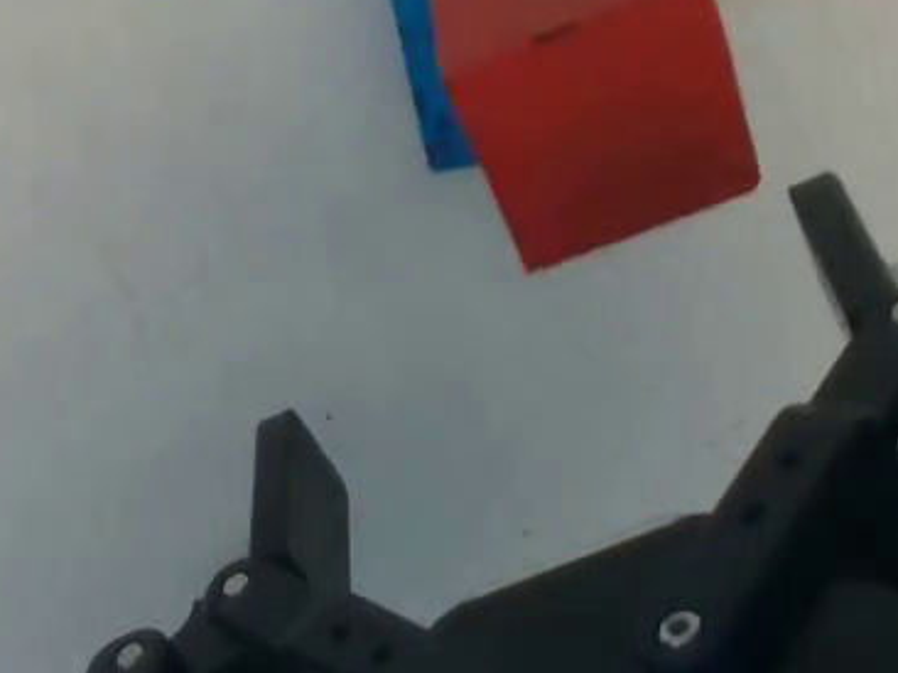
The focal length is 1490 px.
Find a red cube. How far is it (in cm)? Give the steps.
Position in the image: (580, 38)
Edge pixels: (458, 117), (719, 22)
Size in the image = sqrt((719 - 458)**2 + (117 - 22)**2) = 278 px
Actual size ~ 4.7 cm
Distance = focal length * actual size / size in the image = 1490 * 4.7 / 278 = 25.2 cm
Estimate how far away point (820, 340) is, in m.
0.440
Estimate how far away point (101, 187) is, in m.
0.396
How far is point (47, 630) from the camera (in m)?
0.525
